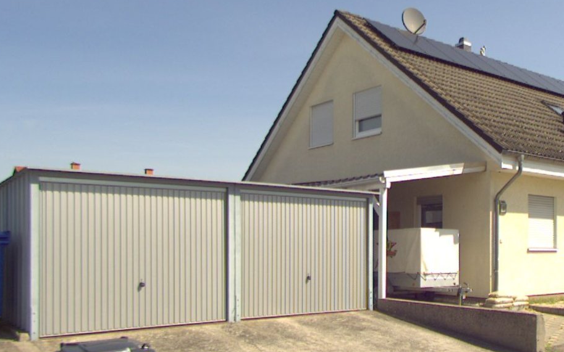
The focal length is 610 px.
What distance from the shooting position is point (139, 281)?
8.50 m

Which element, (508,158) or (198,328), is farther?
(508,158)

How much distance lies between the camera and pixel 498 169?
1292 cm

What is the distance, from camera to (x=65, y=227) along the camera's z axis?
8.11 meters

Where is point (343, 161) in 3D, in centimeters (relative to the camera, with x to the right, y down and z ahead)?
(174, -39, 1715)

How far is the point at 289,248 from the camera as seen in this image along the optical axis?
9.89 metres

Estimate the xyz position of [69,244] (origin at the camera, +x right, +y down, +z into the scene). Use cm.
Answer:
(-268, 85, 810)

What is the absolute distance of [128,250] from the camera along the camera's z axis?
8.50 m

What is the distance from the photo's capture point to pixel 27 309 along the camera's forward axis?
25.6 ft

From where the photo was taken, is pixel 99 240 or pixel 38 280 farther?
pixel 99 240

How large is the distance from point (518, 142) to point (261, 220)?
6.22 metres

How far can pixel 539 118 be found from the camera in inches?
605

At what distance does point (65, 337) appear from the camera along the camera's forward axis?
7.88 m

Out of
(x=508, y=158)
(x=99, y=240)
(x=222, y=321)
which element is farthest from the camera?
(x=508, y=158)

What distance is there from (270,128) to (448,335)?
11.7 meters

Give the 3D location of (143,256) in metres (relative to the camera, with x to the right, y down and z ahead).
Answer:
(-1.88, 1.08, 8.59)

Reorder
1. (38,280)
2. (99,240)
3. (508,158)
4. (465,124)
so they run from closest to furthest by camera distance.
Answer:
(38,280) → (99,240) → (508,158) → (465,124)

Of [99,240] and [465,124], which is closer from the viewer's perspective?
[99,240]

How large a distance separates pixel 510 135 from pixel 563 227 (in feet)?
9.76

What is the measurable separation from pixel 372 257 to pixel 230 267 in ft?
16.0

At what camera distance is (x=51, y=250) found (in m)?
8.00

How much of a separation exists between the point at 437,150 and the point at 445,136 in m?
0.36

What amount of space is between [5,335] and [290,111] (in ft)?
40.6
